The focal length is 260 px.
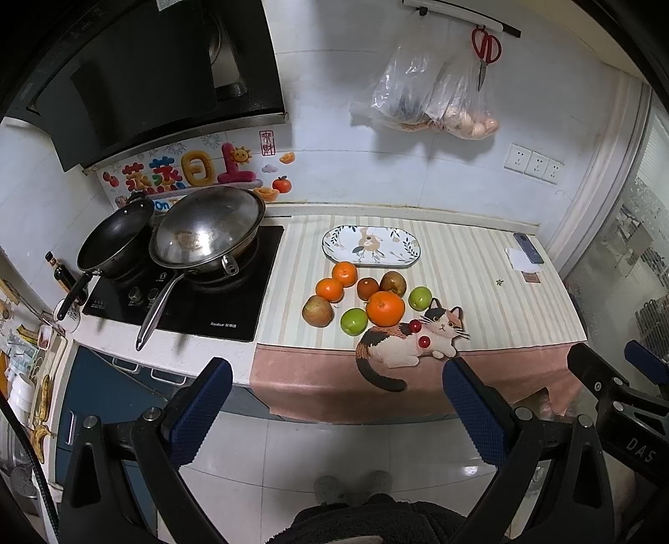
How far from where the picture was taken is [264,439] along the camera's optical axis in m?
1.015

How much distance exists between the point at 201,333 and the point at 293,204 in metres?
0.491

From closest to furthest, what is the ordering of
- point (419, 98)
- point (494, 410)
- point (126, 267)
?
1. point (494, 410)
2. point (419, 98)
3. point (126, 267)

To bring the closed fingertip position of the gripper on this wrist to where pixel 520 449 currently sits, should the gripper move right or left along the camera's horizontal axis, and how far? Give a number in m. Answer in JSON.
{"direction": "right", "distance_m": 0.055}

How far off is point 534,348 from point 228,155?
3.359 feet

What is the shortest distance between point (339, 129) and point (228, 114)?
295 millimetres

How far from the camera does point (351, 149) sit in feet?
2.120

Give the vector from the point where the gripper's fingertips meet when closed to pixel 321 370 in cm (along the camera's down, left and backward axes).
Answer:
(14.2, 2.8, -36.9)

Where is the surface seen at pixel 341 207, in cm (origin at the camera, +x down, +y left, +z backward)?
(-24.5, -1.9, -79.7)

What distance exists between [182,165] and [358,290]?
691mm

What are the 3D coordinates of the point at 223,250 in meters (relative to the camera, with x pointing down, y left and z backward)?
(-0.071, 0.238, -0.504)

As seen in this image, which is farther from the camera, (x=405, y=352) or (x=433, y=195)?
(x=433, y=195)

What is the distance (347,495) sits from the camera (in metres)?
0.844

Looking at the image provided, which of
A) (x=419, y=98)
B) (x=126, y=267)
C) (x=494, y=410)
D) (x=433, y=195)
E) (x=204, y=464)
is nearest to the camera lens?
(x=494, y=410)

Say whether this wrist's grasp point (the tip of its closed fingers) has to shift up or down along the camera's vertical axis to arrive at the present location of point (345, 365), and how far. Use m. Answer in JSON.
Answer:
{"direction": "down", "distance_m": 0.133}

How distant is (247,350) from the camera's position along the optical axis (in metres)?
0.524

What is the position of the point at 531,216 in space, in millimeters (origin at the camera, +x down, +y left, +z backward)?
(-258, -755, -748)

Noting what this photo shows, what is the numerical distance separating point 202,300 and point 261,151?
1.475 ft

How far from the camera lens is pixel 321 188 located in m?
0.754

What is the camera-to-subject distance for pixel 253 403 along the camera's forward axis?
27.26 inches

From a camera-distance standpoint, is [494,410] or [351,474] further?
[351,474]

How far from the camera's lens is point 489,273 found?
66.8 cm

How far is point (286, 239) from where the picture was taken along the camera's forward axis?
0.749 metres

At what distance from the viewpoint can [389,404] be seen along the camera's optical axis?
1.647 feet

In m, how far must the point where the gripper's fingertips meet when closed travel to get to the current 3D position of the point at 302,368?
0.403

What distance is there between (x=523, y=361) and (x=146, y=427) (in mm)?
697

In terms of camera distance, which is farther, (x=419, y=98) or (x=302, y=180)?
(x=302, y=180)
